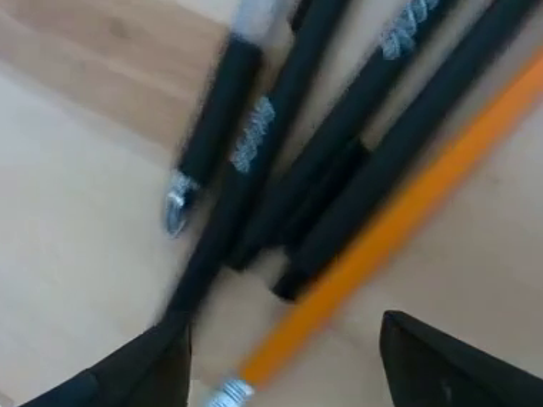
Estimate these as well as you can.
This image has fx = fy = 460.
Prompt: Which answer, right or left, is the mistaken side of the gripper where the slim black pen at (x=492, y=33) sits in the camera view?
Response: Left.

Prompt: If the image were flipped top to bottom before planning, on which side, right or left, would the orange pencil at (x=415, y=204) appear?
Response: Right.

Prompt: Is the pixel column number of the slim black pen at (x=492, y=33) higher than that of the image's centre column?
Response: Yes.

